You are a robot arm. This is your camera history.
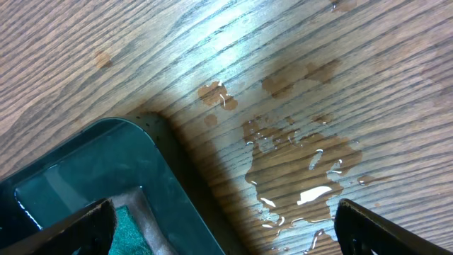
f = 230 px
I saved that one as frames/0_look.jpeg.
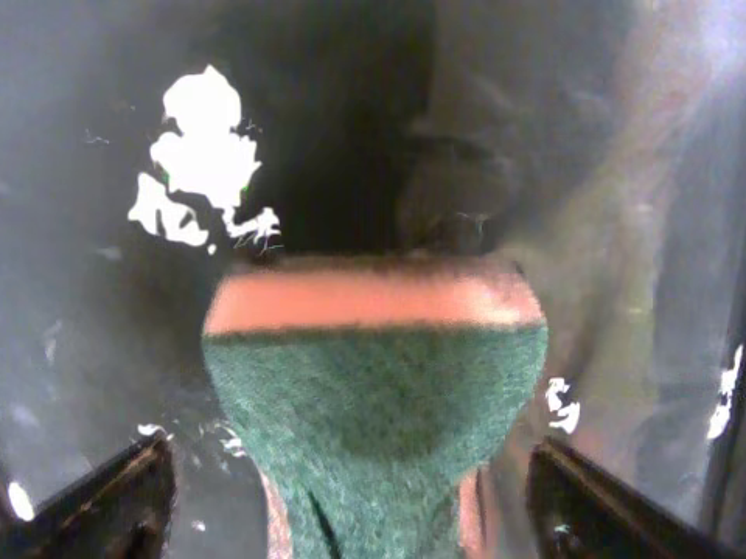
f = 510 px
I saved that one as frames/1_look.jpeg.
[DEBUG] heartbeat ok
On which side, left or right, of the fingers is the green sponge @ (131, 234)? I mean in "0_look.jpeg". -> Left!
